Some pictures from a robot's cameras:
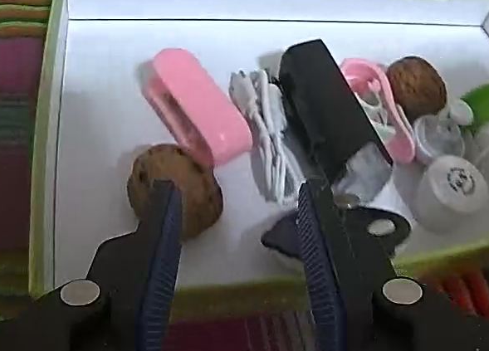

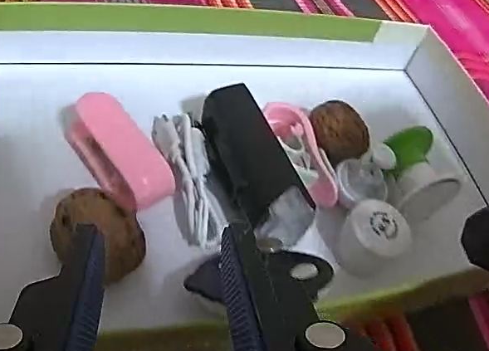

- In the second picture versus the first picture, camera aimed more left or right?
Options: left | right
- right
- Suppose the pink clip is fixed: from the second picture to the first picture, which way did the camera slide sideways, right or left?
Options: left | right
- left
